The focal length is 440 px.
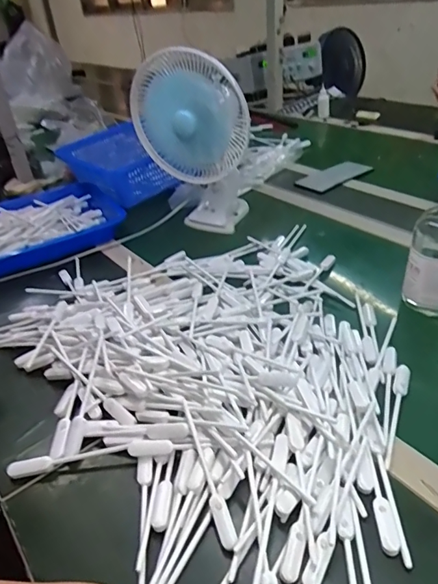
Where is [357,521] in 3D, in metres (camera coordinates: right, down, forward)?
(0.117, 0.194, 0.372)

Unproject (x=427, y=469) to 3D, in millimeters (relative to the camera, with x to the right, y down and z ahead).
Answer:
(197, 168, 417)

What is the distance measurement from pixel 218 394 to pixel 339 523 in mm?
168

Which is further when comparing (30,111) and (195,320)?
(30,111)

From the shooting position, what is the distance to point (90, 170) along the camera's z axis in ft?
3.578

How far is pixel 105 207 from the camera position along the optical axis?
0.931 m

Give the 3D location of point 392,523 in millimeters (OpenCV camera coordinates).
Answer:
(146, 195, 370)

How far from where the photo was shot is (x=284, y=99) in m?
1.641

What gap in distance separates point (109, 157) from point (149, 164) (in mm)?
226

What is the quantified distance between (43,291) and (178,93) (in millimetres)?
394

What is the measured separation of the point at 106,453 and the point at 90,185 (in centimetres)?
72.2

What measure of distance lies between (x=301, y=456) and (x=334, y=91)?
159.4cm

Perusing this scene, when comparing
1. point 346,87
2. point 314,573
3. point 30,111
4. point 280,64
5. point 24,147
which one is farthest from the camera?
point 346,87

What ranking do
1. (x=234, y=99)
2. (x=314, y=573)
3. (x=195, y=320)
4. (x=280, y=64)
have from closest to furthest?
(x=314, y=573), (x=195, y=320), (x=234, y=99), (x=280, y=64)

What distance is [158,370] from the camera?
522mm

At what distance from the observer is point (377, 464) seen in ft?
1.361

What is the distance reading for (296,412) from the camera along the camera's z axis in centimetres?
45.8

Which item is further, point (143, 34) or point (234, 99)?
point (143, 34)

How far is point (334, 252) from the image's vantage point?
0.756 metres

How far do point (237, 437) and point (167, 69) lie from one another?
0.568 m

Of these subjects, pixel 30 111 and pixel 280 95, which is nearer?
pixel 280 95

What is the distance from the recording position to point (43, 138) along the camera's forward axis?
1.674m

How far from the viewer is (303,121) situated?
57.68 inches
